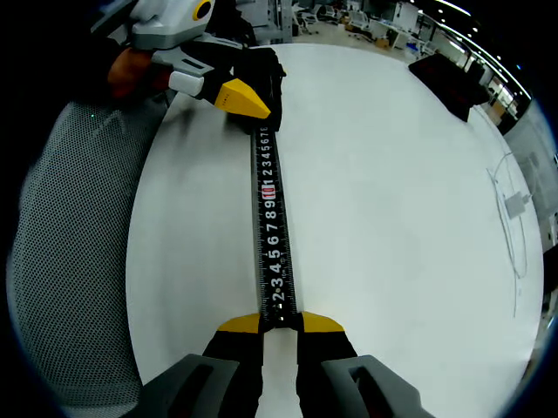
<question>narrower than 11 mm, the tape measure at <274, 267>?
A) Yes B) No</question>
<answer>B</answer>
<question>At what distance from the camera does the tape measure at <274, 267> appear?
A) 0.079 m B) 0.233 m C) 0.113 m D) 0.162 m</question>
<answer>C</answer>
